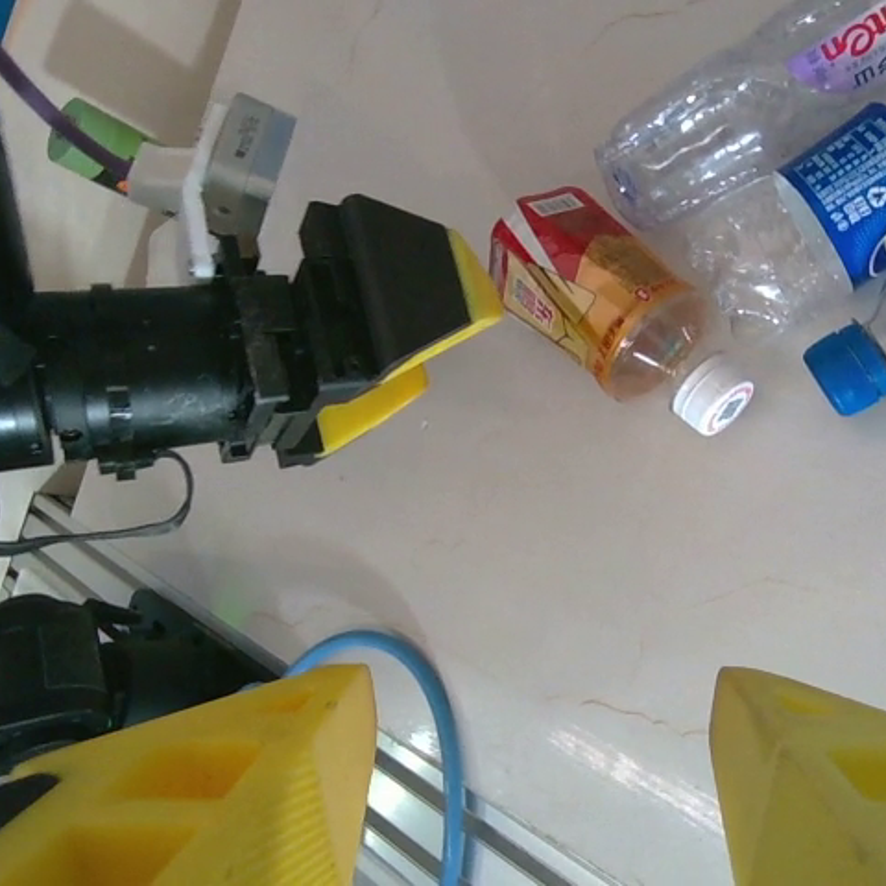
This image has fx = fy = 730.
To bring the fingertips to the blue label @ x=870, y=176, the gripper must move 114mm to the right, 43mm up and 198mm forward.
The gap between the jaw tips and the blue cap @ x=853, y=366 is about 207mm.
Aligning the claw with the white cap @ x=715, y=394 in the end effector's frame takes 67mm to the right and 38mm down.
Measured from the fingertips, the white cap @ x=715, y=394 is 208mm away.
